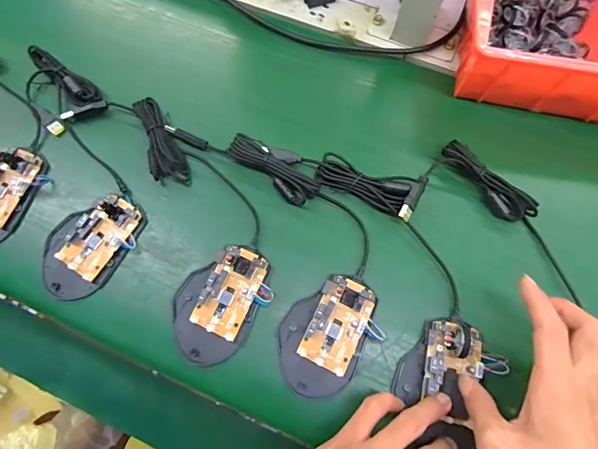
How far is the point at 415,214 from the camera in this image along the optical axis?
1.276 ft

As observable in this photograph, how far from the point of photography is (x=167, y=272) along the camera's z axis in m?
0.379

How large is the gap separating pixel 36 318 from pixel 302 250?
257 millimetres

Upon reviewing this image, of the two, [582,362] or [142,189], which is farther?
[142,189]

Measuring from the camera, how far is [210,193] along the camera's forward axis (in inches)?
15.83

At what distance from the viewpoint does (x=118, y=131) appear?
1.362 ft

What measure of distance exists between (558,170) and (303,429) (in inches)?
15.03

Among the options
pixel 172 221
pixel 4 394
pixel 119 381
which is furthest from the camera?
pixel 4 394

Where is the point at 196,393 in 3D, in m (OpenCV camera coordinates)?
(-0.090, 0.147, 0.353)

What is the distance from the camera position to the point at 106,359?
35.8 centimetres

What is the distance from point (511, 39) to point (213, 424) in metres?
0.474

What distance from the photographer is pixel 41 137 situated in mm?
412

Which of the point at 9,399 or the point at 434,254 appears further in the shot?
the point at 9,399

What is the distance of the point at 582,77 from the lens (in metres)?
0.378

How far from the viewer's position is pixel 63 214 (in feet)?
1.286

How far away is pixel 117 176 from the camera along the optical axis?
399mm

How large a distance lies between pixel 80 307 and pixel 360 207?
28.2cm

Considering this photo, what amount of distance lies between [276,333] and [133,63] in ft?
1.154

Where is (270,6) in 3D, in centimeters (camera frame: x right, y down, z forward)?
(-3.4, -25.6, 46.8)

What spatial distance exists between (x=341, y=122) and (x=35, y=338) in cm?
39.2

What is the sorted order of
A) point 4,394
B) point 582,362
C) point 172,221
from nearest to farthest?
point 582,362 → point 172,221 → point 4,394

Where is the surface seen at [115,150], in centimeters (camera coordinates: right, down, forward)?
(-19.1, -7.6, 40.9)

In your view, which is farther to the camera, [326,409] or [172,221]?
[172,221]
